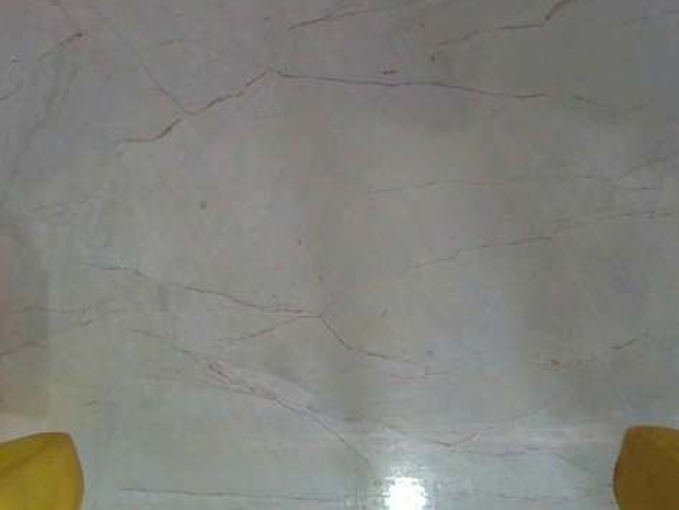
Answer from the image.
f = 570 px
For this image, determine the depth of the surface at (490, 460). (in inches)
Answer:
7.3
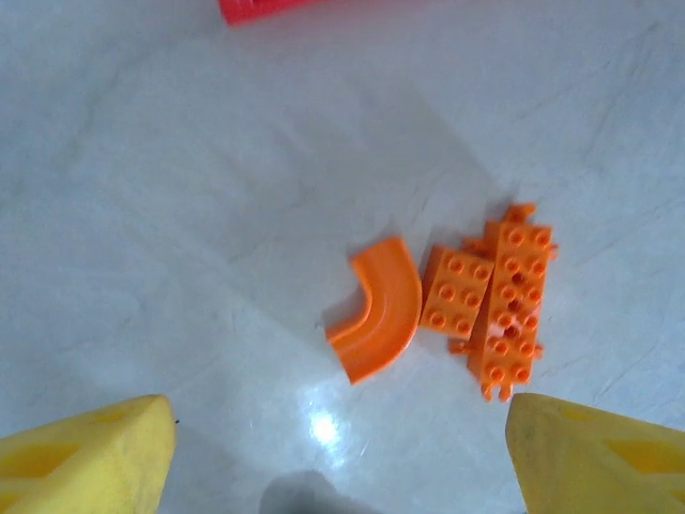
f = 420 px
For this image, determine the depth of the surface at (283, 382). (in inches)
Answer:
10.1
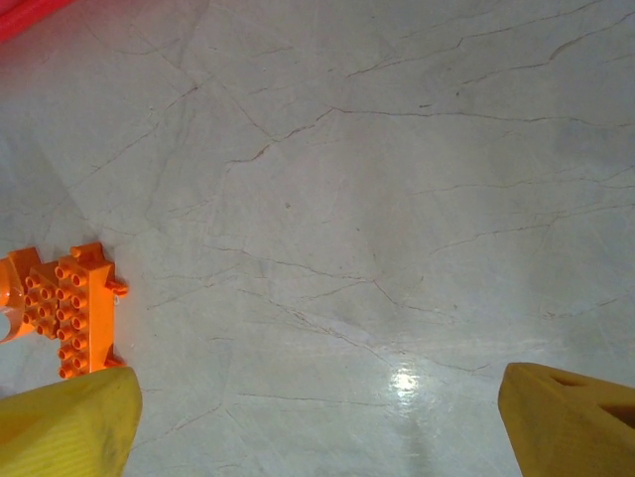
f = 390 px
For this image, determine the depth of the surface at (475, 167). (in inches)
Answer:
6.6
